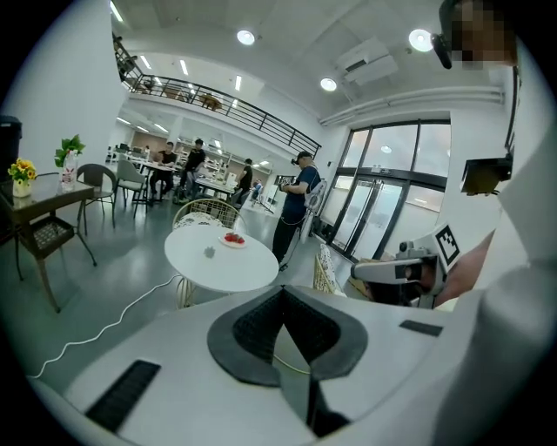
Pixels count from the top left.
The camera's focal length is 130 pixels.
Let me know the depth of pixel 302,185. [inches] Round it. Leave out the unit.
55
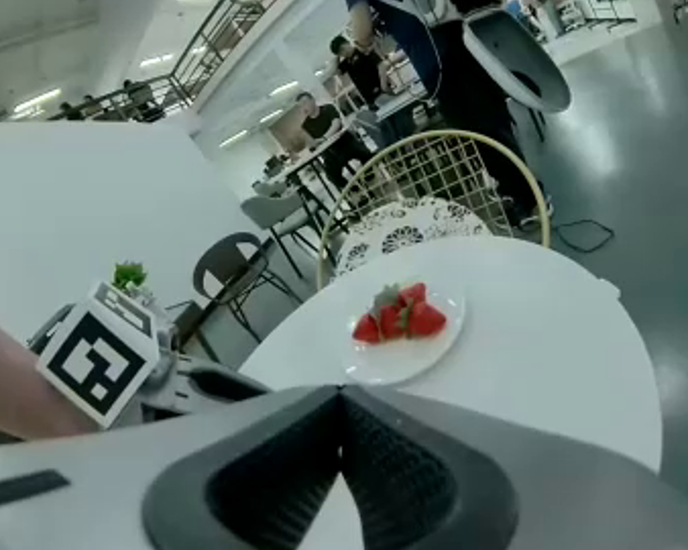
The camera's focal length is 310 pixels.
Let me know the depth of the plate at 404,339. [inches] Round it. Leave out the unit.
12
